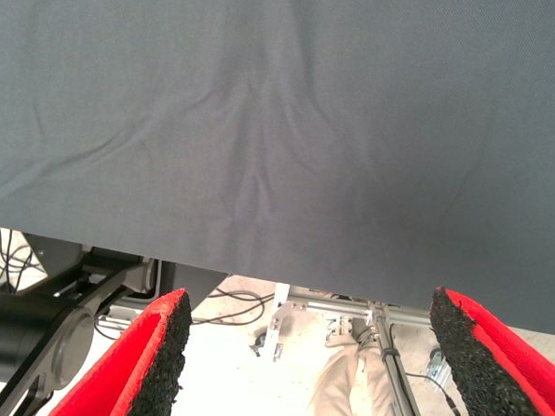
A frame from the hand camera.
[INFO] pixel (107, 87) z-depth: 0.241m.
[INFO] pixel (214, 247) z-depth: 0.288m.
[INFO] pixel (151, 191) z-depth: 0.270m.
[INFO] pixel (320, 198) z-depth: 0.270m.
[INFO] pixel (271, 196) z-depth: 0.271m.
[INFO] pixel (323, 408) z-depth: 1.133m.
